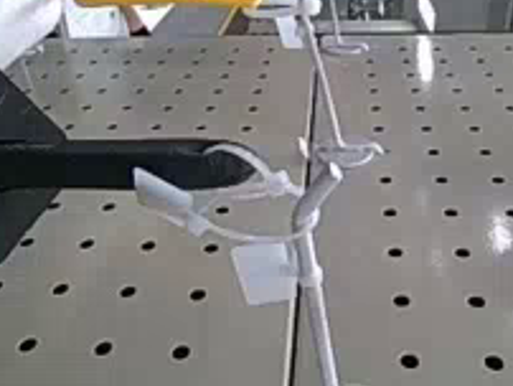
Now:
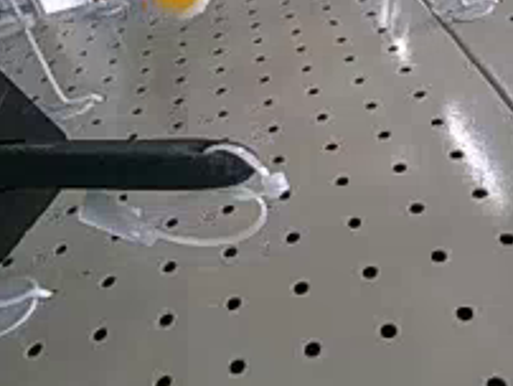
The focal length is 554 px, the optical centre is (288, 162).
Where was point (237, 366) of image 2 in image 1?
out of view
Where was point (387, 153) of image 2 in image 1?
[110, 320]
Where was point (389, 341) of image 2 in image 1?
out of view
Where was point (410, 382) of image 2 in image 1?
out of view
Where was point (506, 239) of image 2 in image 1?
out of view
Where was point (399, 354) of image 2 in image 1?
out of view
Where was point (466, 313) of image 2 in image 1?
out of view
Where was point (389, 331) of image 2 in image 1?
out of view
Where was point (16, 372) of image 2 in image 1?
out of view
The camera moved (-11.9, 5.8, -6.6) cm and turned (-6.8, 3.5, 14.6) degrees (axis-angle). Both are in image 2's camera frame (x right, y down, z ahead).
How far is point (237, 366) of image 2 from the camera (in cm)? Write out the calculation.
In image 1: out of view, so can't triangulate
Depth ~ 21.1 cm
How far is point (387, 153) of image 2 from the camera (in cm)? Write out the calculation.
In image 1: (110, 320)
Lens distortion: small
With the camera's turn undone = (110, 320) rotated by (6.8, -3.5, -14.6) degrees = (116, 297)
Parallax in x = 116 - 387 = -271 px
Pixels from centre = 116 - 288 = -172 px
Depth = (focal length * move right - pixels from centre * move ahead) / parallax = (554 * (-11.9) - (-172) * (-6.6)) / (-271) = (-6592.6 - 1135.2) / (-271) = -7727.8 / (-271) = 28.5 cm
